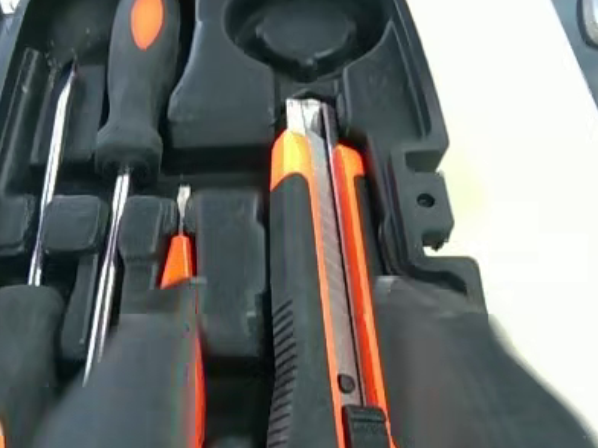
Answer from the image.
knife visible: true
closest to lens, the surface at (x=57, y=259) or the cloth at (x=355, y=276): not in frame
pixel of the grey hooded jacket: not in this picture
